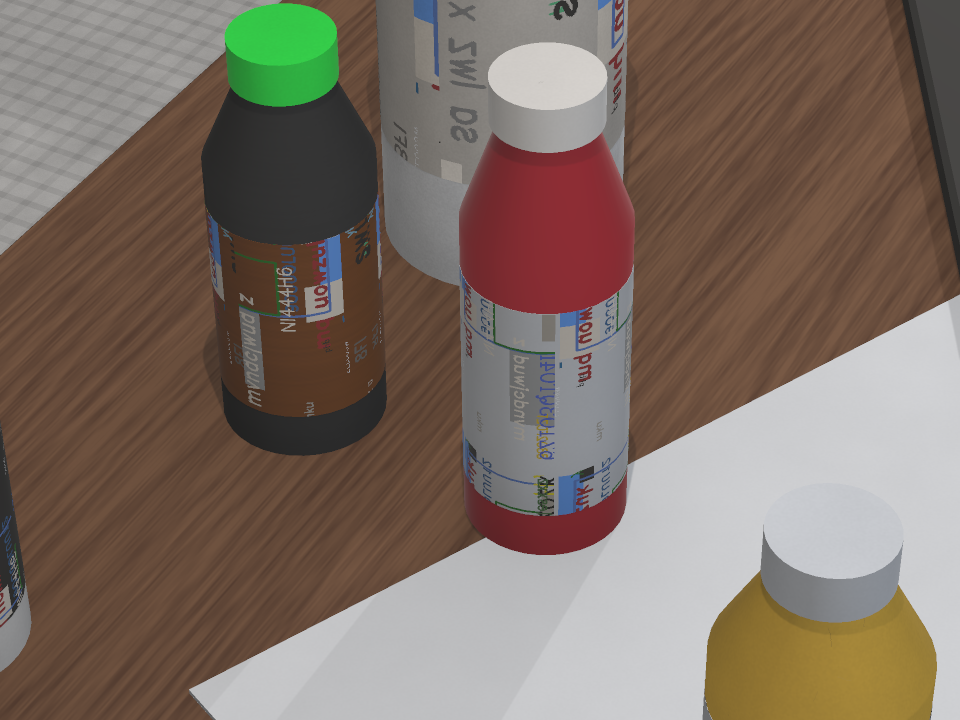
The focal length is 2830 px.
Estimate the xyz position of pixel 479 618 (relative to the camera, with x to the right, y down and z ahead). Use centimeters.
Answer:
(0.0, 7.0, 76.5)

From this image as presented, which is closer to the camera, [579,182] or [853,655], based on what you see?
[853,655]

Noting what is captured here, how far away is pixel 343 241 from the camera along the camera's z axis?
0.775 metres

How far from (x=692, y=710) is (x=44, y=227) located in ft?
0.946

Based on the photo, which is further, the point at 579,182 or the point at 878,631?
the point at 579,182

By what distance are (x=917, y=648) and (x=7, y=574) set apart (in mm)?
250

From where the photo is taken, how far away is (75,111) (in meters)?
2.309

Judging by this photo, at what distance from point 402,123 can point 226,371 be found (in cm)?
9.8

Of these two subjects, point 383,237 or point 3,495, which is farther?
point 383,237

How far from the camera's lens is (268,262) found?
2.537 ft

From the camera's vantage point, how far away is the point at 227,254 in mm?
780

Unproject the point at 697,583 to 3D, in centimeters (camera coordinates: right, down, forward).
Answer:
(6.0, 6.1, 77.4)

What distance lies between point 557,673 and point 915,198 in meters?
0.242

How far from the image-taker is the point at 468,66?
0.824m

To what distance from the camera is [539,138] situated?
2.304 feet

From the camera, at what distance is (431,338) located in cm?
85.9

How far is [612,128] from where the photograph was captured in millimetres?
860
